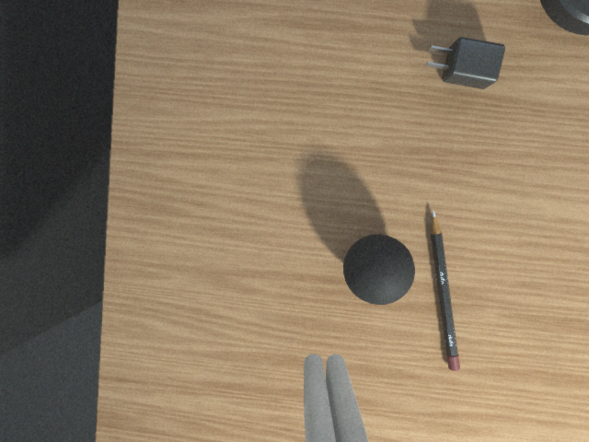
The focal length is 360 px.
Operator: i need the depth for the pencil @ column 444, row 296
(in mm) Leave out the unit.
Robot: 311
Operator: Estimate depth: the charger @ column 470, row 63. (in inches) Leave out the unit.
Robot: 11.0
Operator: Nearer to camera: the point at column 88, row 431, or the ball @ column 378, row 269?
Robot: ball @ column 378, row 269
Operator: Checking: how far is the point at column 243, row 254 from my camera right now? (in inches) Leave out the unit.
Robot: 12.8
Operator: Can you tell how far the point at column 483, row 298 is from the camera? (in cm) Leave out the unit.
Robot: 31.9
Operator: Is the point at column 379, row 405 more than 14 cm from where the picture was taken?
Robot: Yes
